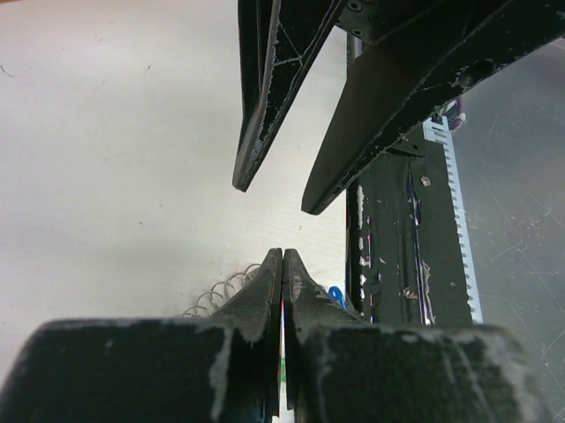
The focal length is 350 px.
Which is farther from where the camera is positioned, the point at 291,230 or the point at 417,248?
the point at 417,248

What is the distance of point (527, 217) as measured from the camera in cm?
39.9

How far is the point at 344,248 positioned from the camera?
0.31 metres

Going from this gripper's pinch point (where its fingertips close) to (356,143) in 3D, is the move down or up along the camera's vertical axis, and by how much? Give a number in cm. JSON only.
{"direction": "up", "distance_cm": 4.3}

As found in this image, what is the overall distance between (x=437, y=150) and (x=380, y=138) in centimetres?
31.9

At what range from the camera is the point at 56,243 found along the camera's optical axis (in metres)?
0.24

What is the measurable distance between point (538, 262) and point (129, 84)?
0.46 m

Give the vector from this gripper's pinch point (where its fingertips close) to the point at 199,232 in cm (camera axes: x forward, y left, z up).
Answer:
(12.3, 6.8, 0.2)

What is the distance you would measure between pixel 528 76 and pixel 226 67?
49.1 cm

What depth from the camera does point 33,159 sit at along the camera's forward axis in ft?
0.83

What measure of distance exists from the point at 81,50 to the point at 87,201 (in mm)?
152

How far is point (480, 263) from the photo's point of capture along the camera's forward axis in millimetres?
347

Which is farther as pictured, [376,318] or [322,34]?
[376,318]

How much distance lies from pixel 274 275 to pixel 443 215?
0.983 ft

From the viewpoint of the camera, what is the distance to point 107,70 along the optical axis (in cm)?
30.7

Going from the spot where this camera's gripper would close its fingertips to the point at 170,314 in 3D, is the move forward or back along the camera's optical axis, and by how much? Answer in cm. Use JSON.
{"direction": "forward", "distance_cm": 9.1}

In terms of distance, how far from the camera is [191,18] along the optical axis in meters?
0.37

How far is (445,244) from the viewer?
0.34 meters

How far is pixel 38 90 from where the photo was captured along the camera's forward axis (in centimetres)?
27.9

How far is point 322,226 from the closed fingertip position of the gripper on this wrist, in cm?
16.5

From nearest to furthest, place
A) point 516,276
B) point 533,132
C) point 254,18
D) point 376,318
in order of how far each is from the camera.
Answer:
point 254,18 → point 376,318 → point 516,276 → point 533,132

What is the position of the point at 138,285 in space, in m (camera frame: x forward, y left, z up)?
(0.242, 0.106, -0.052)

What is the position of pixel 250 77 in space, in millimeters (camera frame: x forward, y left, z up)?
(135, 15, 52)

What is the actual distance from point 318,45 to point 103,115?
25.7 cm

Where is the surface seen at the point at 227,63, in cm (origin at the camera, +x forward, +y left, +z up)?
(35.6, 6.3, 15.4)

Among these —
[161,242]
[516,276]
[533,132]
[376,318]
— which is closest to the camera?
[161,242]

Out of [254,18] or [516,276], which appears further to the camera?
[516,276]
